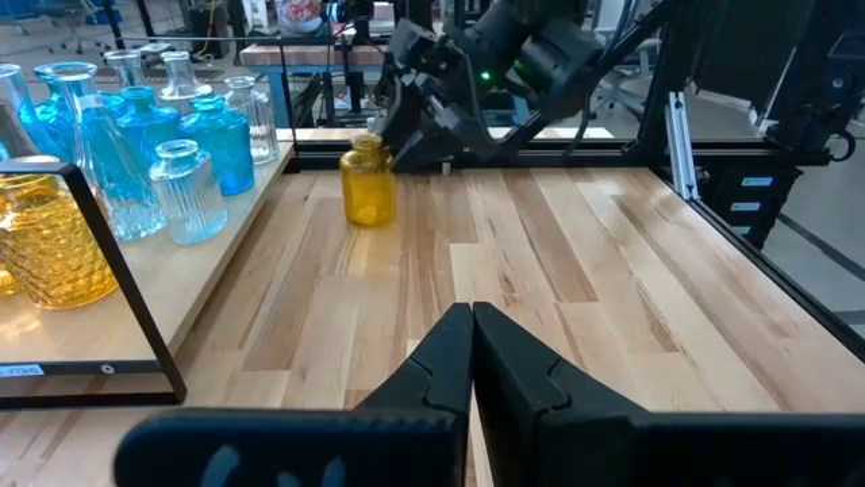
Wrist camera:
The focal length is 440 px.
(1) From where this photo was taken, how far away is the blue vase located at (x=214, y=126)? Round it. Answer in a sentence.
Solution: The z-distance from the camera to the blue vase located at (x=214, y=126) is 44 cm.
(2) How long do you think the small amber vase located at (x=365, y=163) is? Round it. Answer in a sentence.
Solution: The longest visible dimension of the small amber vase located at (x=365, y=163) is 10 cm.
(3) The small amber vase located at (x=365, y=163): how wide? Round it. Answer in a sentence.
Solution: The small amber vase located at (x=365, y=163) is approximately 6 cm in width.
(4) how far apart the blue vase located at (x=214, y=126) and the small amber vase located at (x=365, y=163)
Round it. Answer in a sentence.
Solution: The Euclidean distance from the blue vase located at (x=214, y=126) to the small amber vase located at (x=365, y=163) measures 16 cm.
